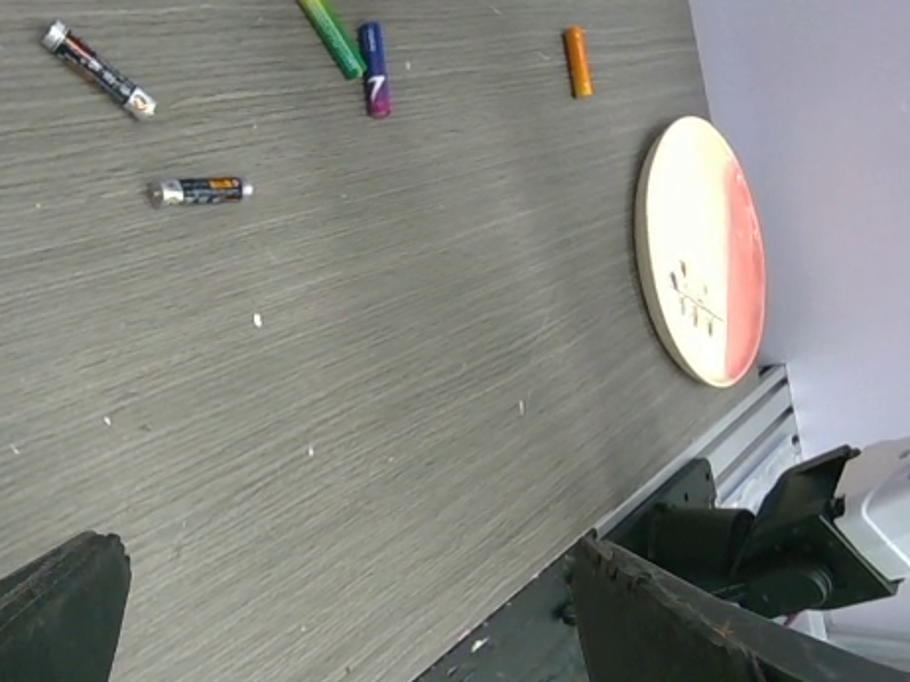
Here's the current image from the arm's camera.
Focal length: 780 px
The distance from the fingertips to the green battery is 29.2 cm.
